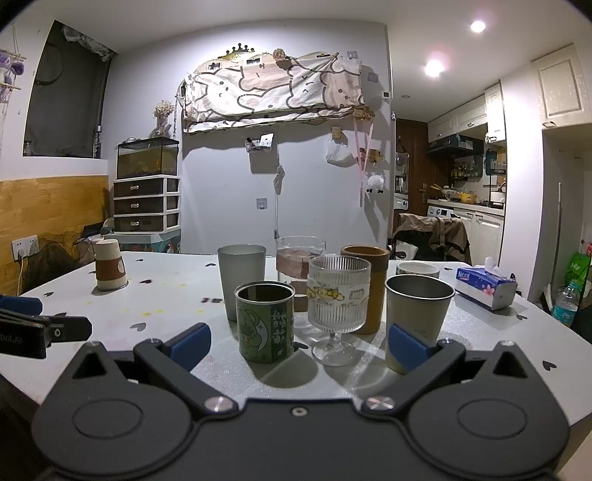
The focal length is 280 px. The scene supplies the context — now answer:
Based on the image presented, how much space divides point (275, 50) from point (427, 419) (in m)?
1.525

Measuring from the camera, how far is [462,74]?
1.508m

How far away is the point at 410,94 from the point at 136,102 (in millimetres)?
2357

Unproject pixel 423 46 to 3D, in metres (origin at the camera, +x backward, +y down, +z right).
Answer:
(-1.277, -1.378, 0.794)

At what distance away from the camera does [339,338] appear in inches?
13.49

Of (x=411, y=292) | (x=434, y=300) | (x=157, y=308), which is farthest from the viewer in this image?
(x=157, y=308)

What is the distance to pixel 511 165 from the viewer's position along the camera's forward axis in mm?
1469

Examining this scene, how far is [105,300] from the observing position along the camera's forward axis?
43.9 cm

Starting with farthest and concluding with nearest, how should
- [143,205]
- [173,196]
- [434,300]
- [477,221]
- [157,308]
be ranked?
[477,221]
[173,196]
[143,205]
[157,308]
[434,300]

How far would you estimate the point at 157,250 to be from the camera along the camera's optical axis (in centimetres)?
118.3

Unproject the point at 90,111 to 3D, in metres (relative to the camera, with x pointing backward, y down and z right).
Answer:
(-1.144, -0.903, -1.314)

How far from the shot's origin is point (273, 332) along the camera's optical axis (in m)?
0.303

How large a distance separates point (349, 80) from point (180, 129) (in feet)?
3.029

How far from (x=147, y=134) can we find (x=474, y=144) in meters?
3.050

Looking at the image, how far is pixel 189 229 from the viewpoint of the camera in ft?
4.648

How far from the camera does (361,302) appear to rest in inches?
11.30

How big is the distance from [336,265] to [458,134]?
2.896 m

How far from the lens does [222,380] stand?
0.274 metres

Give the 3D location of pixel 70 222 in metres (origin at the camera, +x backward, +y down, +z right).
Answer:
(-1.056, -0.178, -1.223)

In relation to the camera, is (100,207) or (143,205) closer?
(143,205)

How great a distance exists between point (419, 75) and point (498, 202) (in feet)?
3.955

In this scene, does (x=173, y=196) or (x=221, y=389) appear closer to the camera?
(x=221, y=389)

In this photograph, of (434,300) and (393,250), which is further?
(393,250)
